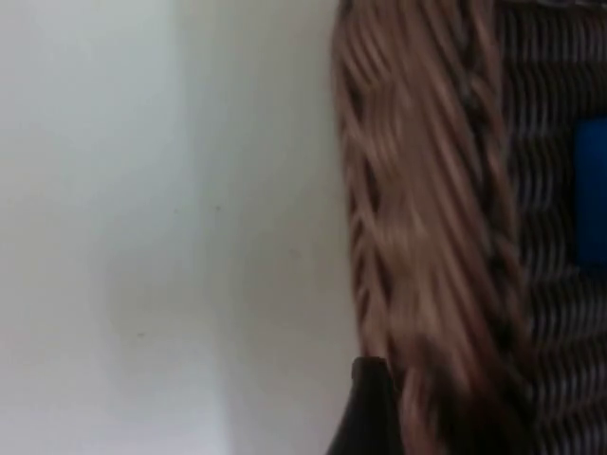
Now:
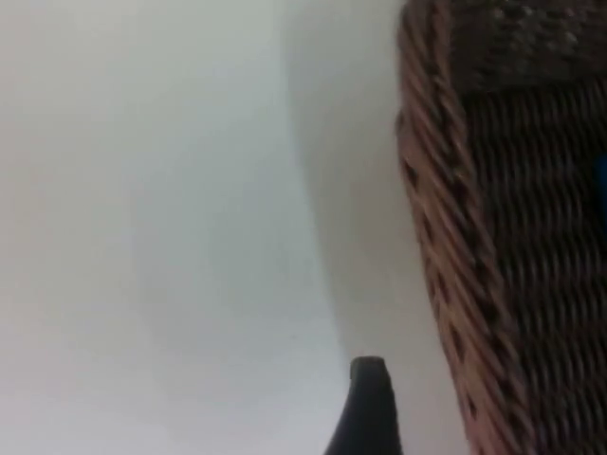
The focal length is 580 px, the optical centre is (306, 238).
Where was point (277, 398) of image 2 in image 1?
[112, 408]
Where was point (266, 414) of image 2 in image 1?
[91, 433]
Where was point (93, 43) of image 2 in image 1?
out of view
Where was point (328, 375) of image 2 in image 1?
[199, 375]
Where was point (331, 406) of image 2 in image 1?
[197, 421]
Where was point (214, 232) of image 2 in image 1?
[34, 124]
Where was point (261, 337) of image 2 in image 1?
[97, 310]
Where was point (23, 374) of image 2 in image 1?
out of view
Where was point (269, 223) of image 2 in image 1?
[134, 126]
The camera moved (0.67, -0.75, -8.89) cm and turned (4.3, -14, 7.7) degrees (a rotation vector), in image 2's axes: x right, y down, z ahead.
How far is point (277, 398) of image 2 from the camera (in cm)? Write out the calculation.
In image 1: (112, 408)
Lens distortion: small
Corrected for the turn = (112, 408) rotated by (-4.3, 14, -7.7) degrees = (284, 462)
Parallax in y = 462 - 398 = 64 px
Pixels from centre = 462 - 238 = 224 px
Depth = (focal length × move down - pixels from centre × move ahead) / parallax = (580 × (-0.75) - 224 × (-8.89)) / 64 = (-435 - (-1991.36)) / 64 = 1556.36 / 64 = 24.3 cm
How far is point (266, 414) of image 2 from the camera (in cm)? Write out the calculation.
In image 1: (91, 433)
Lens distortion: small
Corrected for the turn = (91, 433) rotated by (-4.3, 14, -7.7) degrees = (267, 488)
Parallax in y = 488 - 414 = 74 px
Pixels from centre = 488 - 238 = 250 px
Depth = (focal length × move down - pixels from centre × move ahead) / parallax = (580 × (-0.75) - 250 × (-8.89)) / 74 = (-435 - (-2222.5)) / 74 = 1787.5 / 74 = 24.2 cm
